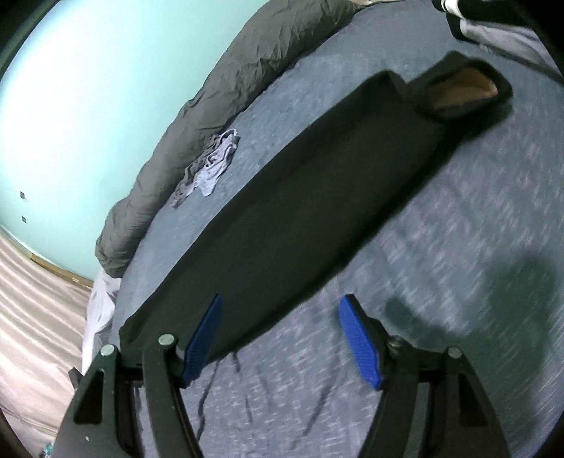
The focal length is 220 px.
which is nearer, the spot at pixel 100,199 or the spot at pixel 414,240 spot at pixel 414,240
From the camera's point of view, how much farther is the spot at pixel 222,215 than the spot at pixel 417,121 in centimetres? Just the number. 15.3
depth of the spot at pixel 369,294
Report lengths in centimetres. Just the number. 15.3
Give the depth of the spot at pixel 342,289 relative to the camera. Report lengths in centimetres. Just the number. 17.1
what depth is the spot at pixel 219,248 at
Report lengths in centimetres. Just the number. 29.1
